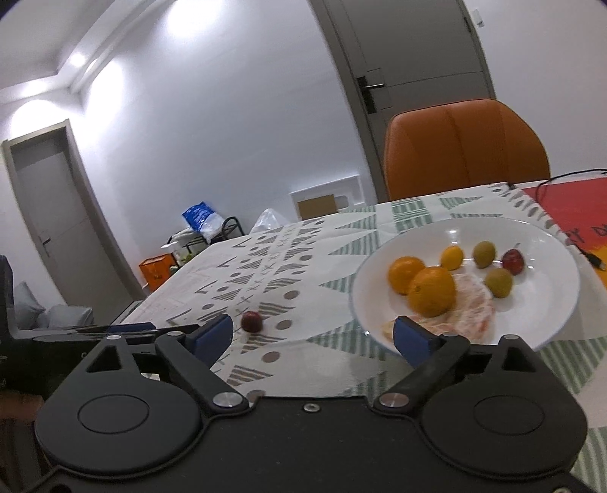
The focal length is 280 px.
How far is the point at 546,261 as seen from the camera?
0.621 feet

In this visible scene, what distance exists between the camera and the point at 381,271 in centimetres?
27.4

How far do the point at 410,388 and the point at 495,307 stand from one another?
0.629 ft

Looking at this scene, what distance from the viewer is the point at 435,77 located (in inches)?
50.02

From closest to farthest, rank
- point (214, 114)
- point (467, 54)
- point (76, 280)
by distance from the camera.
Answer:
point (467, 54), point (214, 114), point (76, 280)

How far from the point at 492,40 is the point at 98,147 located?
3.213 metres

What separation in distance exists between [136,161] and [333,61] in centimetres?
178.1

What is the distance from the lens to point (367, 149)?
158.3 centimetres

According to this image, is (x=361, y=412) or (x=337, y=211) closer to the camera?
(x=361, y=412)

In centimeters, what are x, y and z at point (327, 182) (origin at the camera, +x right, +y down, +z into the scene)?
(10.0, -42.4, 174.2)

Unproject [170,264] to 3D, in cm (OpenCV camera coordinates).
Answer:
(-122.1, 12.6, 224.6)

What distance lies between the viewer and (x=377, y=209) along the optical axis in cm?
49.9

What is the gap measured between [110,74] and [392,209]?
106.74 inches

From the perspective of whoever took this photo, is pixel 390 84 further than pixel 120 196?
No

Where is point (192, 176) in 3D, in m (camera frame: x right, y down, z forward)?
(-0.905, -0.559, 1.964)

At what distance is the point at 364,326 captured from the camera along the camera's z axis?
0.197m

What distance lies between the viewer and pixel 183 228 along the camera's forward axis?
2.203m

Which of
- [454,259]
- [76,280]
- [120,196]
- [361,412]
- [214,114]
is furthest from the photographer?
[120,196]

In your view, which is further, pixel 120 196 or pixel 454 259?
pixel 120 196

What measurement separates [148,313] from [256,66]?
164.9 cm

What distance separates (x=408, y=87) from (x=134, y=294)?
2952 mm

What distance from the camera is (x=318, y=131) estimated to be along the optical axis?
1608 millimetres

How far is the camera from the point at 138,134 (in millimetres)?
1890
